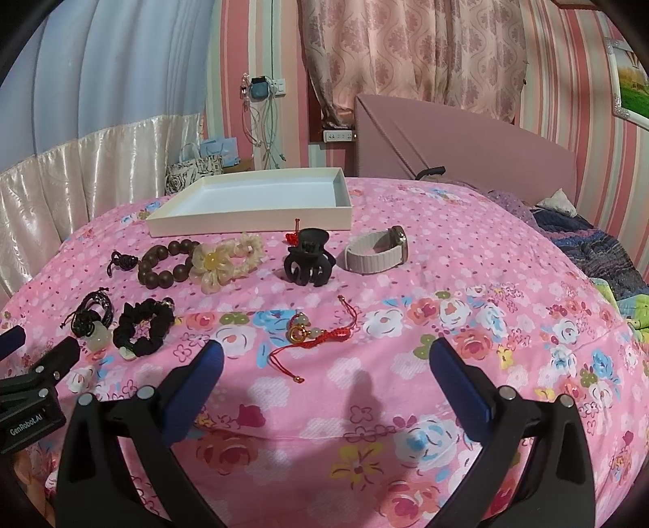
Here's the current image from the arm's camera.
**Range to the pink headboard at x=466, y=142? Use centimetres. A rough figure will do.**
Estimated at 112 centimetres.

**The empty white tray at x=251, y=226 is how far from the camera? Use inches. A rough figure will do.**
Roughly 13 inches.

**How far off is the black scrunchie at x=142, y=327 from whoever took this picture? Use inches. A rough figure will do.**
About 7 inches from the camera.

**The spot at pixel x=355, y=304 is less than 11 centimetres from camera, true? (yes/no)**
No

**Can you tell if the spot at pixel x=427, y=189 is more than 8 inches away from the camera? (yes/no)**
Yes

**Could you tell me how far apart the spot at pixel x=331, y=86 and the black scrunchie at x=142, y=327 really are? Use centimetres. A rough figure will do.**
Approximately 126 centimetres.

